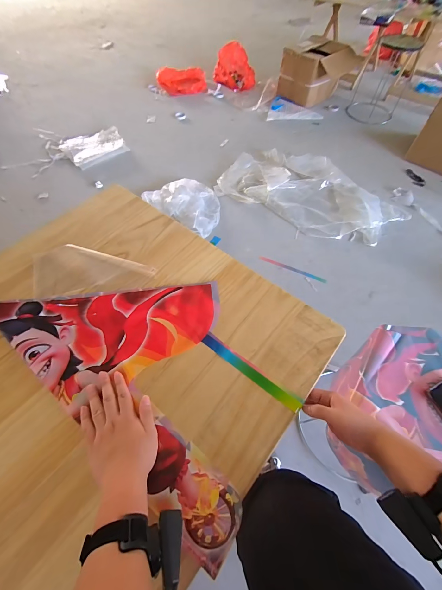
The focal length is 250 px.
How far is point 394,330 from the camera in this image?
24.39 inches

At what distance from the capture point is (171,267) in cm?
60.6

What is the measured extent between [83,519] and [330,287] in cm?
108.8

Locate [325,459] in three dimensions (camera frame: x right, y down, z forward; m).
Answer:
(0.350, 0.550, 0.843)

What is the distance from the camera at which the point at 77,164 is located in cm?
156.6

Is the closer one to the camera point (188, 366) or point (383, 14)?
point (188, 366)

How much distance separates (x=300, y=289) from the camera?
1166mm

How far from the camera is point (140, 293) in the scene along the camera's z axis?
560 mm

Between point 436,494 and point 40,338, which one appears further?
point 40,338

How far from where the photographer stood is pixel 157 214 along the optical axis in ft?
2.32

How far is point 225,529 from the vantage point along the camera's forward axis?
1.101ft

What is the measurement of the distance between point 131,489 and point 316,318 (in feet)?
1.42

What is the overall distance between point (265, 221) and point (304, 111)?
1.09 metres

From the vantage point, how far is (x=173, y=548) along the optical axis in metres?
0.30

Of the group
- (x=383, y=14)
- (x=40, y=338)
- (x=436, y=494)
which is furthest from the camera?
(x=383, y=14)

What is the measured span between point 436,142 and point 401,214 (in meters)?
0.47

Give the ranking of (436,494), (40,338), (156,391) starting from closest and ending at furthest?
(436,494), (156,391), (40,338)

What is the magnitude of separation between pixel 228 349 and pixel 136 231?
402 mm

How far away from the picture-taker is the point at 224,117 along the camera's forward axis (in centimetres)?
179.3

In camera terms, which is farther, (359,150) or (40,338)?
(359,150)

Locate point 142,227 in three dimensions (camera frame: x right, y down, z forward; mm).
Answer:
(-209, -181, 674)

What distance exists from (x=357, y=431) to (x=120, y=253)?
0.61 metres

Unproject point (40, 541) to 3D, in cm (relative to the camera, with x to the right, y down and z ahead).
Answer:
(-26.2, 35.6, 36.6)
